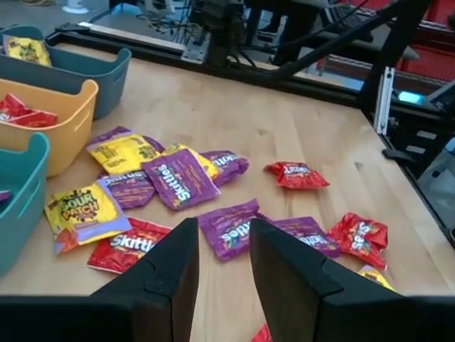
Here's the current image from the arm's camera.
(1) gripper has to go left to reach the purple packet located at (185,188)?
Solution: yes
(2) The red candy packet located at (298,178) — left of the gripper or not?
Solution: no
(3) tcp to the purple packet located at (185,188) along the approach axis, how far
Measure in centimetres.
Solution: about 26.7cm
